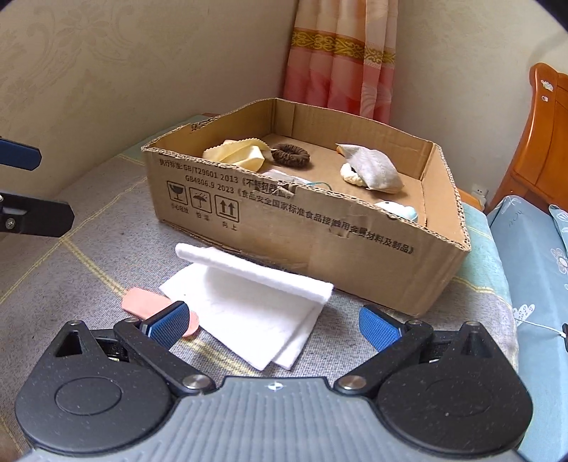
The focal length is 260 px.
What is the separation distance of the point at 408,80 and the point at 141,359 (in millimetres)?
1211

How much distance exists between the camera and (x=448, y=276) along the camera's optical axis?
14.1 centimetres

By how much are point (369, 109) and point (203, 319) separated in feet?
2.63

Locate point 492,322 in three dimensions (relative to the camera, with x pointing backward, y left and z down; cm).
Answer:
(-17.1, -19.6, 7.1)

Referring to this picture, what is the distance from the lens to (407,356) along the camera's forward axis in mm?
66

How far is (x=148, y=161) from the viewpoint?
19.0 centimetres

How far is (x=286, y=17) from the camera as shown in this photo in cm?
56.7

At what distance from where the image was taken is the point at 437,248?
13.4cm

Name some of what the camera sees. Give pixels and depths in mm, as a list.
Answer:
- brown scrunchie (290, 155): 295 mm
- yellow cloth (238, 153): 259 mm
- grey pouch (373, 169): 264 mm
- folded white cloth (256, 302): 178 mm
- pink curtain (341, 60): 616 mm
- pink strip (142, 302): 172 mm

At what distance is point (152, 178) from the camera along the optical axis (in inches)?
7.93

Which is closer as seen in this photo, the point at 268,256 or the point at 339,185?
the point at 268,256

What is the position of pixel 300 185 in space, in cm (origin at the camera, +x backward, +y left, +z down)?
(-15.2, -1.5, -3.4)

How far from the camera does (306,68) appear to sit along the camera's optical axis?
2.202 ft

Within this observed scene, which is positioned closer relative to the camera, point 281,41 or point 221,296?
point 221,296

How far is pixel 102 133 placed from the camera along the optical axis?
1.024 feet

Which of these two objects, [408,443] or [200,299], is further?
[200,299]

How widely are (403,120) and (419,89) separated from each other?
17.0 cm

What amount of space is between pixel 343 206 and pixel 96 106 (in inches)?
14.65
